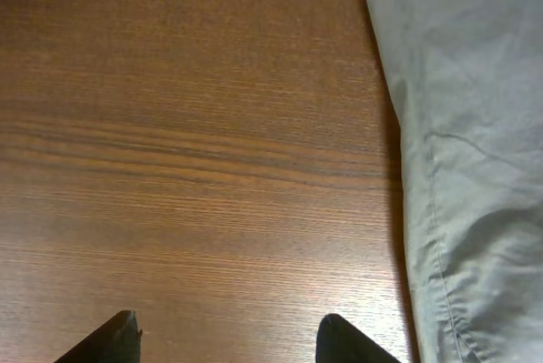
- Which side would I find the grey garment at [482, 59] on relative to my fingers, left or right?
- right
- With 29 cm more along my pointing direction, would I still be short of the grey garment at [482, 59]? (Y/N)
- N
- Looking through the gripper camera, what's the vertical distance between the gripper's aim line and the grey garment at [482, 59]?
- up by 5.6 cm
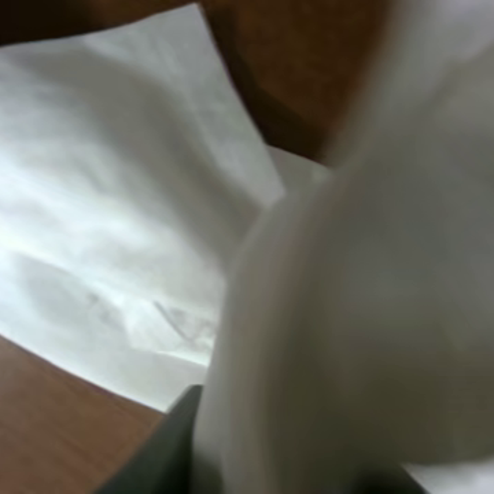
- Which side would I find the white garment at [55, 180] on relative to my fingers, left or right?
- left
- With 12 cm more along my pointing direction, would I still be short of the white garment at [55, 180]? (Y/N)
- N
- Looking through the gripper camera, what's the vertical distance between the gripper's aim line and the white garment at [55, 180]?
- up by 2.8 cm
